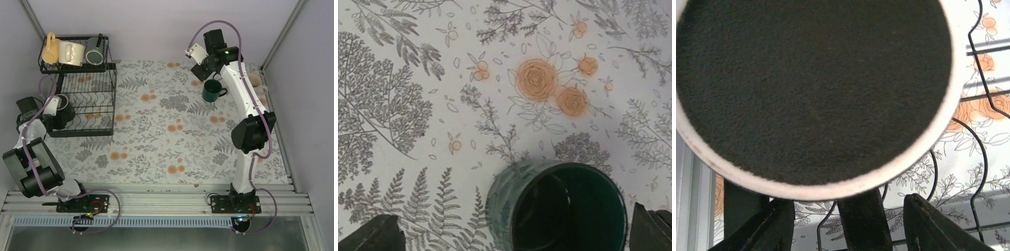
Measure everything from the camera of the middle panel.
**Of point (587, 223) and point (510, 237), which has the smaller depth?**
point (510, 237)

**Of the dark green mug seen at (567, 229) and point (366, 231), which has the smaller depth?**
point (366, 231)

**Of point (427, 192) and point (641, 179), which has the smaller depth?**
point (427, 192)

